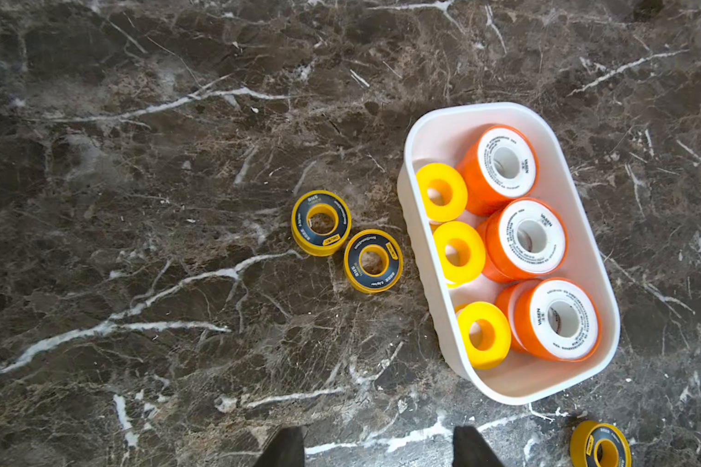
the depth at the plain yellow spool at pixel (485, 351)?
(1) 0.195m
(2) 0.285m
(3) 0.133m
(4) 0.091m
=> 2
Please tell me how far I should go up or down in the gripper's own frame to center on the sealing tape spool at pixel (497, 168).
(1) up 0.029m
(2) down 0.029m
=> 1
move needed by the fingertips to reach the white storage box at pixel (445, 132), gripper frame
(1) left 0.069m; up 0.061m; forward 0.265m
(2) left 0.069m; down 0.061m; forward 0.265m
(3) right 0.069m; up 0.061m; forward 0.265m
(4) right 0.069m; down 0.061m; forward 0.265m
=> 3
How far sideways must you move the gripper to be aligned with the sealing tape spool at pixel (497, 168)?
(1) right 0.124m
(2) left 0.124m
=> 1
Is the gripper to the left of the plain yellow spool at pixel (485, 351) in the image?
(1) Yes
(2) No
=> 1
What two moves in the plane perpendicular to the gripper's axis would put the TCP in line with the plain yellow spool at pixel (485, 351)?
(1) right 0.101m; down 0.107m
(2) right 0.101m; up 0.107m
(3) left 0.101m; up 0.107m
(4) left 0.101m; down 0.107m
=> 1
